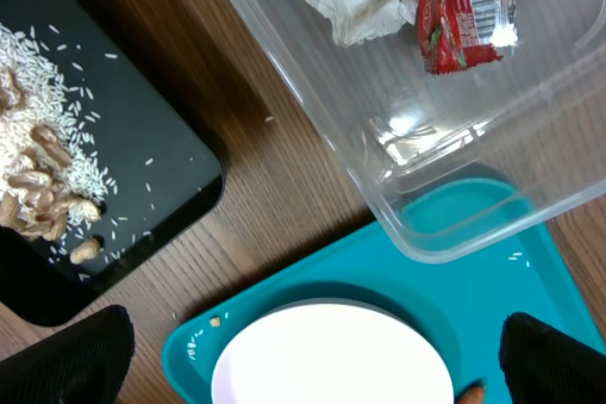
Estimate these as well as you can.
Which direction, right or left, in the camera's frame, would you tell someone to slide the red wrapper so it sits level with the gripper side to side?

left

Which half of the picture (right or left) would you mask so that the red wrapper stays visible?

left

